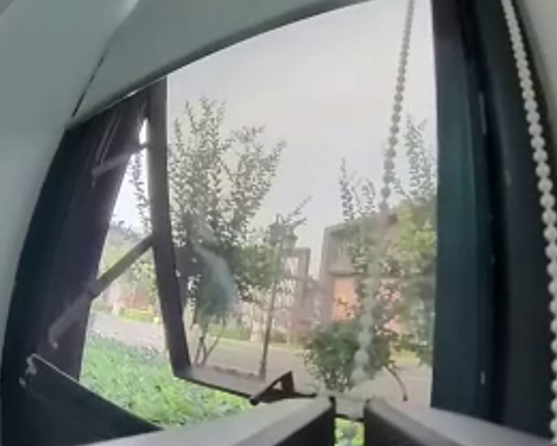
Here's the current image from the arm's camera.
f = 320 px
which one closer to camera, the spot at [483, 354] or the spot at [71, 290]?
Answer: The spot at [483, 354].
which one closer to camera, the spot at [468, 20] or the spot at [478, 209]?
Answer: The spot at [478, 209].
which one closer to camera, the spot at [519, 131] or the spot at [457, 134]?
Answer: The spot at [519, 131].
